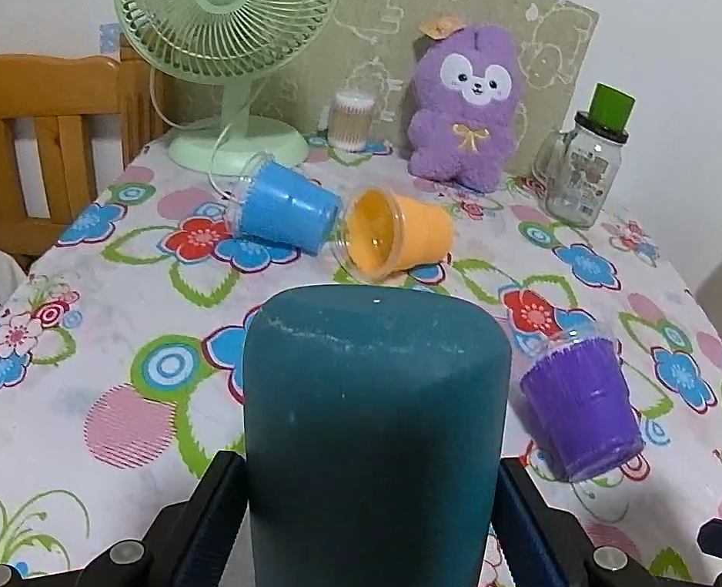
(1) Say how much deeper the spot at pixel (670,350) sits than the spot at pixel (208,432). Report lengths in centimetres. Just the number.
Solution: 14.6
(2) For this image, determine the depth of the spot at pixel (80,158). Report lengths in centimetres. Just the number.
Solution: 62.5
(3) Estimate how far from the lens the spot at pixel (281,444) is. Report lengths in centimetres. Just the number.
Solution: 9.2
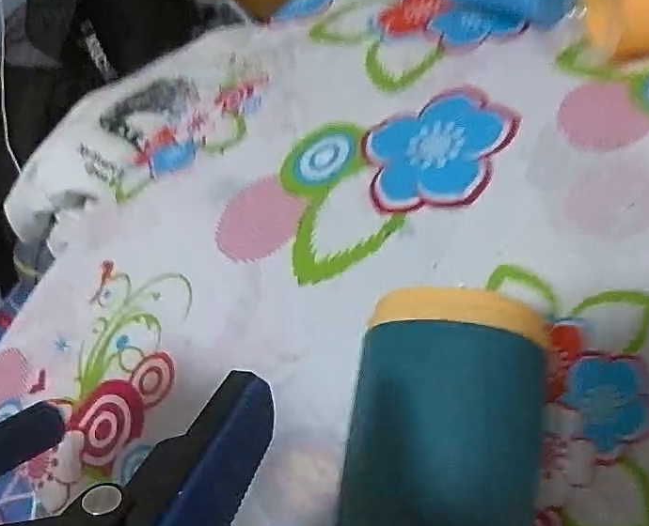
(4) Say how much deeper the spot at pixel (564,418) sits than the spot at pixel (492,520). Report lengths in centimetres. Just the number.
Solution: 4.8
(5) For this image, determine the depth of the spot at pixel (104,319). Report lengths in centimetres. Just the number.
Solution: 33.6
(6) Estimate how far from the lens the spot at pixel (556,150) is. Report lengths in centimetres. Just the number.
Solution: 27.7
